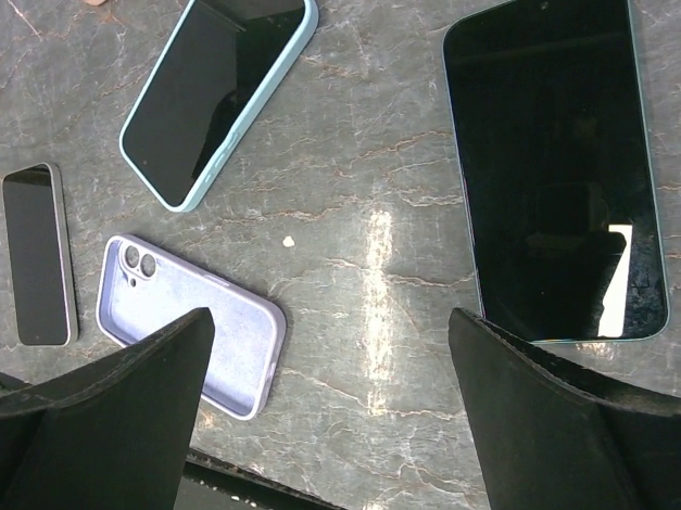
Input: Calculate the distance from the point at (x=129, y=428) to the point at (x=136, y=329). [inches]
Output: About 9.5 in.
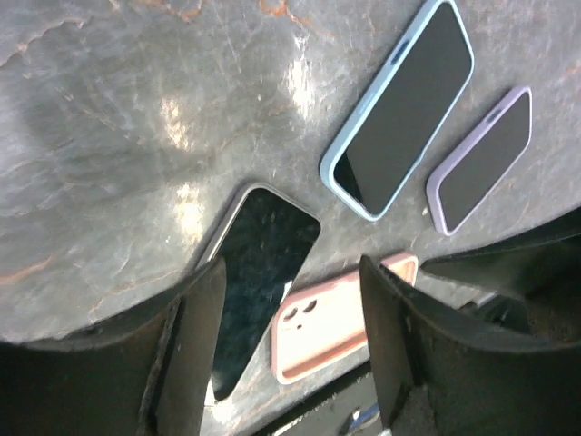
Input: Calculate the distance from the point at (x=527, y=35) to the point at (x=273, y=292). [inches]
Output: About 12.9 in.
